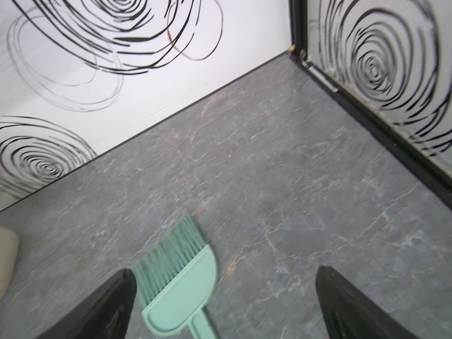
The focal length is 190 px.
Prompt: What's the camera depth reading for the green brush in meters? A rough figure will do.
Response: 0.28

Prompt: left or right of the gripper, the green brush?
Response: left

